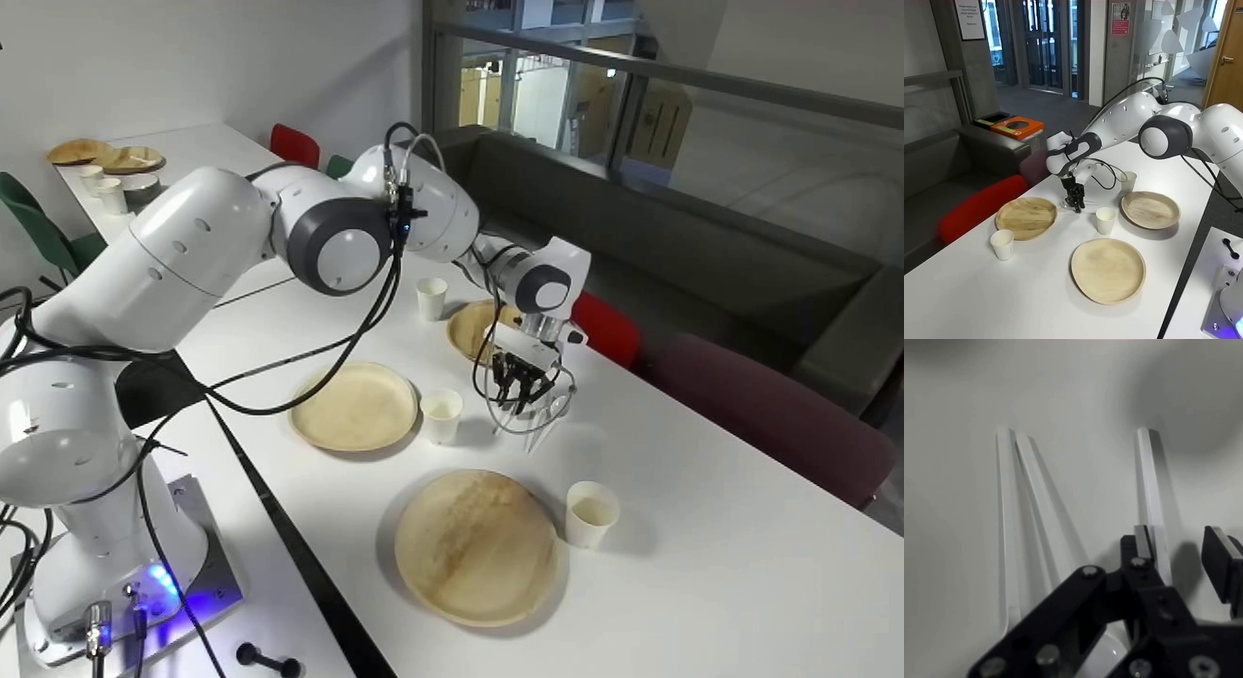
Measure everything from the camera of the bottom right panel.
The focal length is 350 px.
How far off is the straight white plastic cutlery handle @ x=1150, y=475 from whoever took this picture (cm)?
It's 18.7 centimeters away.
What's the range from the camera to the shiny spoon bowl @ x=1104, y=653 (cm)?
The depth is 18.2 centimeters.
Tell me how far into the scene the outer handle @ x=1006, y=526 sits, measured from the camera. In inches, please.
The outer handle @ x=1006, y=526 sits about 7.8 inches away.
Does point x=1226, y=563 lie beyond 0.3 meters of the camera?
No
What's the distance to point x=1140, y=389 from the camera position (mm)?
I'd say 191 millimeters.
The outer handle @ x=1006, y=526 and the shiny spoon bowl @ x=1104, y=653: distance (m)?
approx 0.086 meters
